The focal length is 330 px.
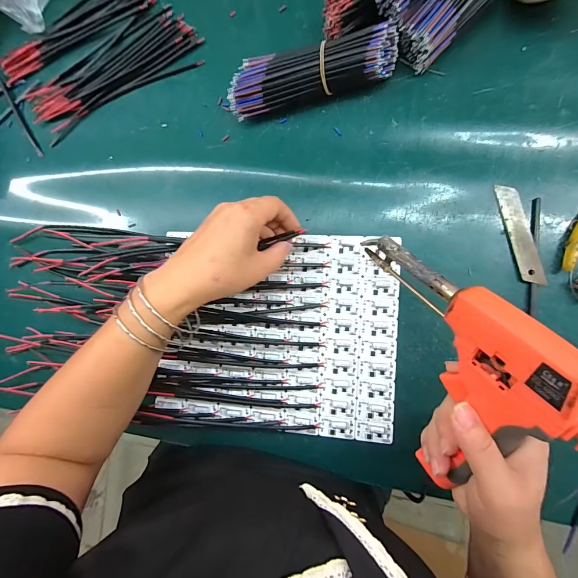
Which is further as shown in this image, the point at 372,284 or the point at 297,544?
the point at 372,284

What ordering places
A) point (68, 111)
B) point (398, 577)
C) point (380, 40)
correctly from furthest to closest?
point (68, 111) > point (380, 40) > point (398, 577)

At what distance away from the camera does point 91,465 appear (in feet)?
0.856

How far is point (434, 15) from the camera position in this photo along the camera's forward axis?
284 mm

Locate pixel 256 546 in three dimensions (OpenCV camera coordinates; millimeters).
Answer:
(-17, 133, 168)

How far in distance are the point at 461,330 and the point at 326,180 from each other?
0.193 m

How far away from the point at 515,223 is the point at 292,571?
318mm

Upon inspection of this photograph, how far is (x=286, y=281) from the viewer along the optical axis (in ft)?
1.090

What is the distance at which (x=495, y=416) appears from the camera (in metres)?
0.206

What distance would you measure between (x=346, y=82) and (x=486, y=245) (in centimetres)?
21.0

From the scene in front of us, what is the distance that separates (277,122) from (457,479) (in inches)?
14.00

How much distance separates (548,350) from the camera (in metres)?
0.176

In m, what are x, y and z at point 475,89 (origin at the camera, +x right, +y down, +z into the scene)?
(0.177, -0.190, 0.310)

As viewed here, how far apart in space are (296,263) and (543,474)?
245mm

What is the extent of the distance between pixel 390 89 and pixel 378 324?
23.3cm

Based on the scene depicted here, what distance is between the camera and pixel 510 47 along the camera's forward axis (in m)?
0.305

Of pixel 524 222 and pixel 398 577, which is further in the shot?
pixel 524 222

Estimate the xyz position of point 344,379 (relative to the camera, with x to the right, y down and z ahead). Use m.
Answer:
(0.055, 0.089, 0.322)

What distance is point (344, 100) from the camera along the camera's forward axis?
0.330m

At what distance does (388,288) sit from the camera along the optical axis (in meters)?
0.317

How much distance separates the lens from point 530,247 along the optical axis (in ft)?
0.964

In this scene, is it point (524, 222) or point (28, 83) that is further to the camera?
point (28, 83)

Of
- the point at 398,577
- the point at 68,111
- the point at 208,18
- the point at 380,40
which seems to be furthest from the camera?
the point at 208,18
